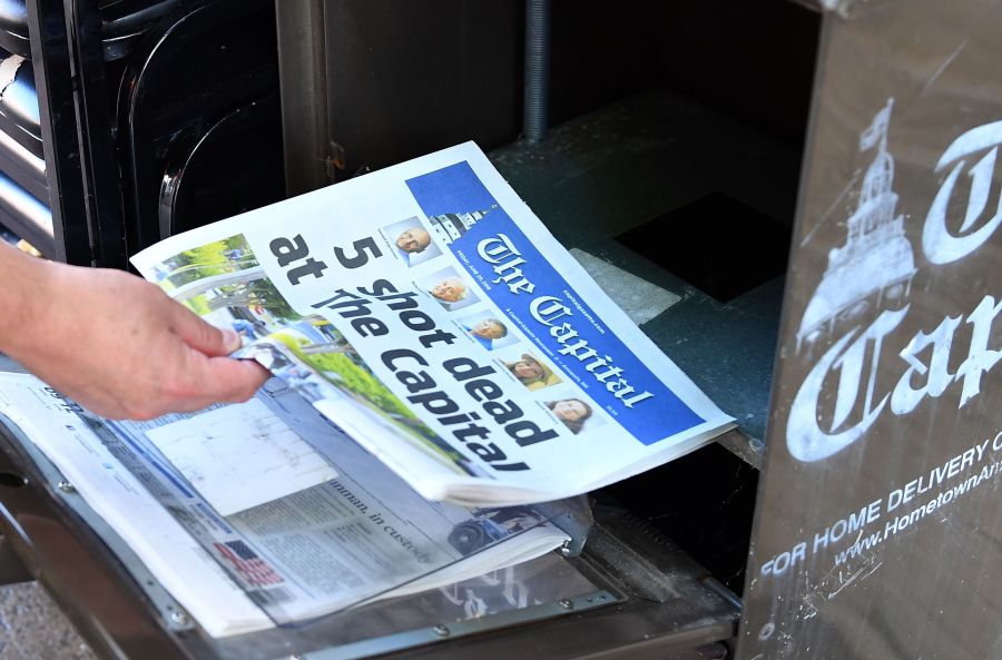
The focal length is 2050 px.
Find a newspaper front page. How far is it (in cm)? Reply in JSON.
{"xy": [444, 334], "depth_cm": 132.4}
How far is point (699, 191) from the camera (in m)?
1.591
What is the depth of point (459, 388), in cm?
127.9
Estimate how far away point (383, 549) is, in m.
1.243
